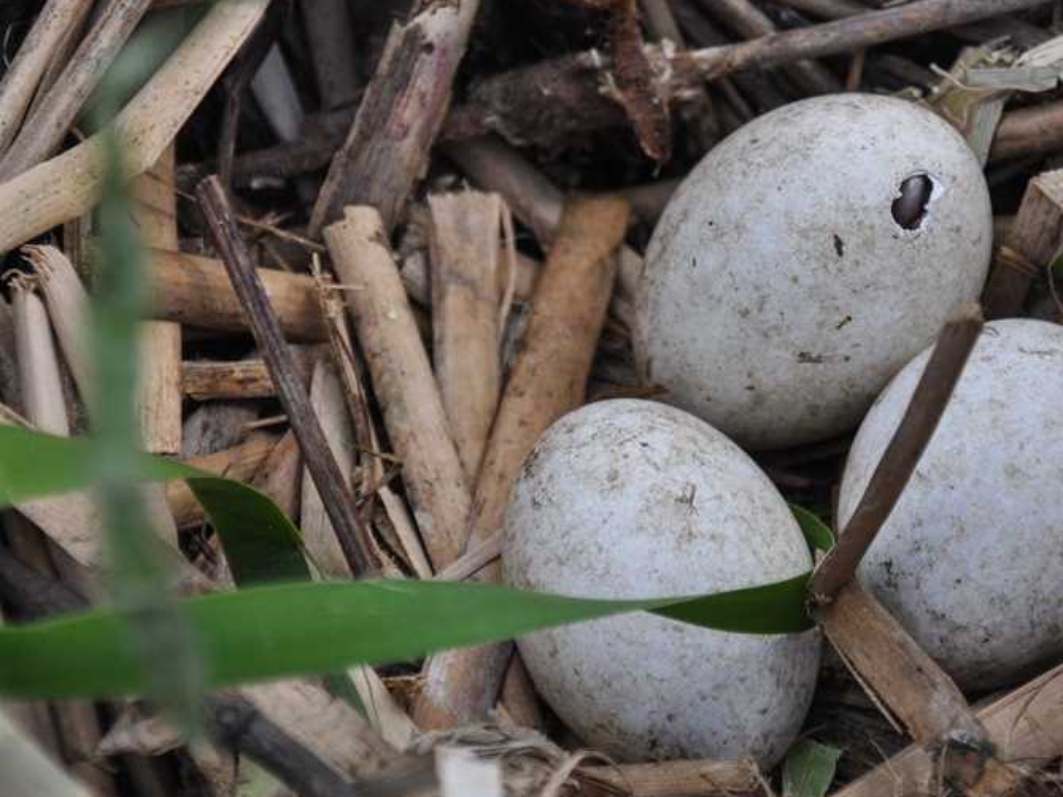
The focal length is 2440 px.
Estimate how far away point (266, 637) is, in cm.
21.6
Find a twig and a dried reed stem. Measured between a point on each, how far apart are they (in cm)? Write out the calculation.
Twig: pixel (987, 2), depth ≈ 32.3 cm
Dried reed stem: pixel (528, 421), depth ≈ 31.6 cm
Difference in the image plane ≈ 8.2 cm
Depth difference = 32.3 - 31.6 = 0.7 cm
Distance = √(difference in the image plane² + depth difference²) = √(8.2² + 0.7²) = 8.2 cm
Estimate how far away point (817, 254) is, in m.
0.30
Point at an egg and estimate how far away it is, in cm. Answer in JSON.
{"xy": [1012, 504], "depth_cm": 27.8}
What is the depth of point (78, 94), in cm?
29.5
